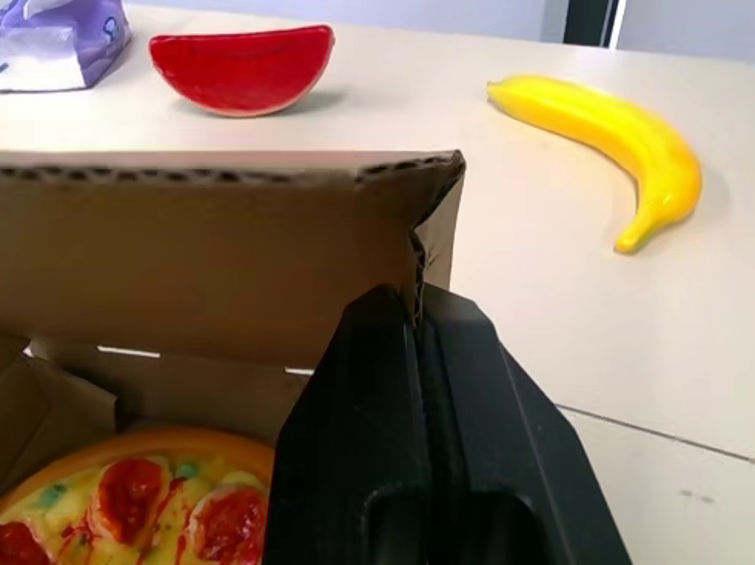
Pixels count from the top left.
Operator: If the robot picked up the banana @ (634, 136), which horizontal direction would it need to carry it to reach the red watermelon slice @ (239, 74)?
Robot: left
Operator: Which way in the image, up or down, should the robot move the red watermelon slice @ (239, 74) to put it at the pizza @ (147, 521)?
Robot: down
Operator: Toward the banana @ (634, 136): must the pizza @ (147, 521) shift left or right in the frame?
Robot: right
